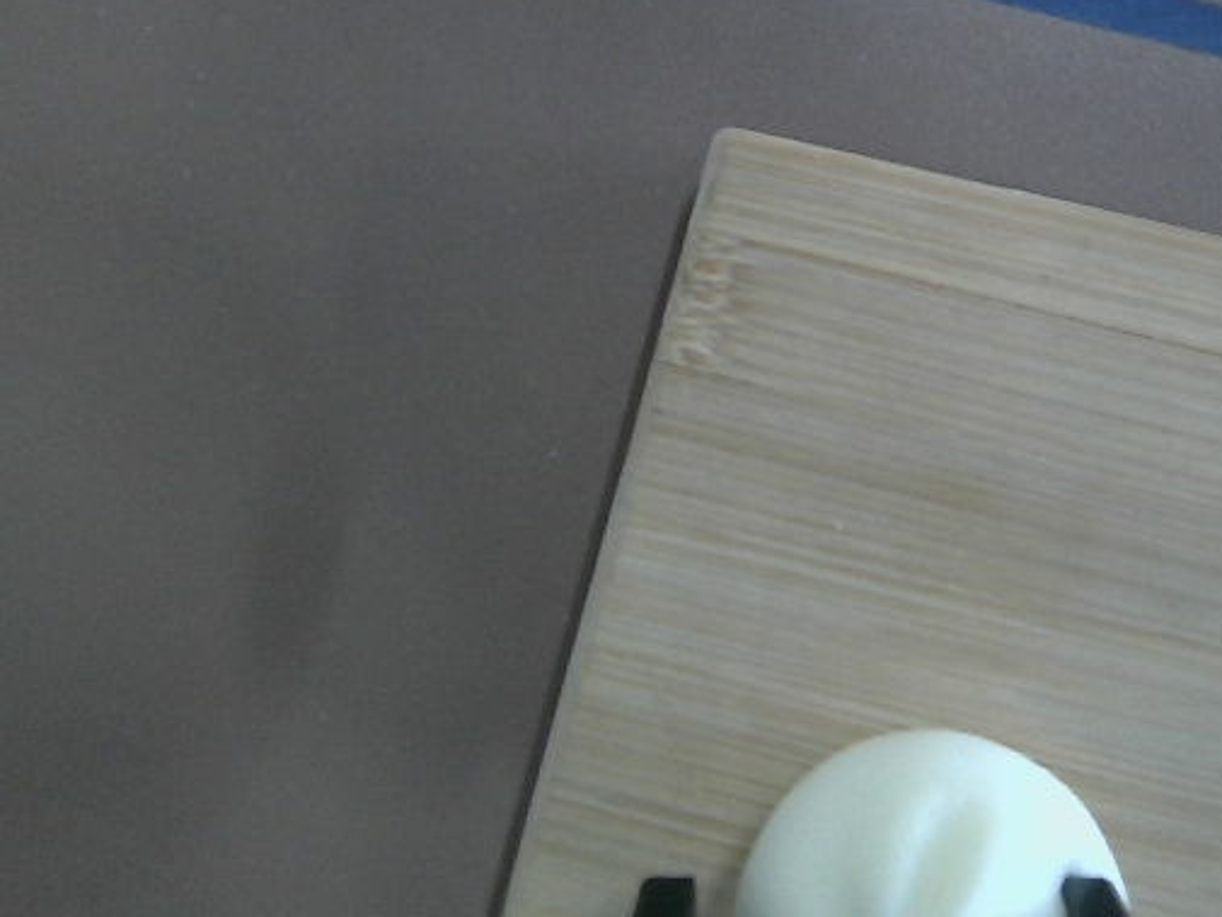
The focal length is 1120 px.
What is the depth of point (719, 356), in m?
0.181
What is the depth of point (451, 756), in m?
0.185
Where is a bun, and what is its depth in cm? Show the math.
Pixel: (935, 833)
Opposite edges: (768, 822), (1094, 822)
Size in the image = 1094 - 768 = 326 px
Actual size ≈ 4.7 cm
Depth = focal length · actual size / size in the image = 1120 · 4.7 / 326 = 16.1 cm
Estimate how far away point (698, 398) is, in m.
0.180
